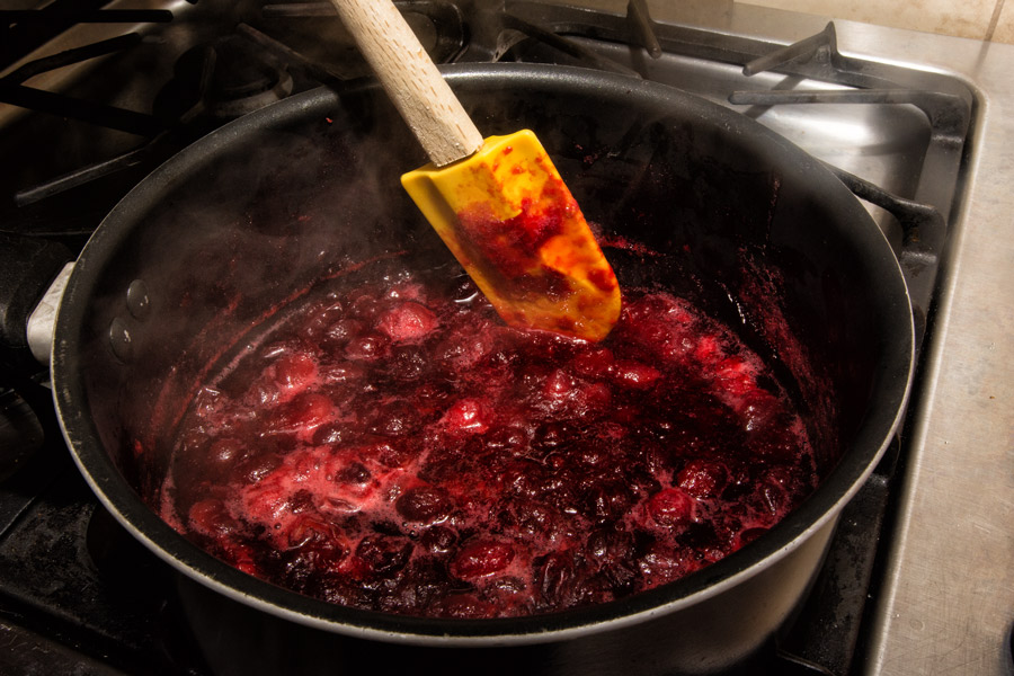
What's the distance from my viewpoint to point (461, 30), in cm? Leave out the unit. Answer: 50.5
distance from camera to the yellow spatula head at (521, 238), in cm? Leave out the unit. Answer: 41.7
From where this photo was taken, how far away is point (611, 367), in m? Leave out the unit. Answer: 0.437
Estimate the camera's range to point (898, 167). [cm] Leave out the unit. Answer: 46.9
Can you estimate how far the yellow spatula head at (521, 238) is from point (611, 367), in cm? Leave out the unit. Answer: 6.8
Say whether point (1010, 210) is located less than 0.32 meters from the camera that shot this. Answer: No
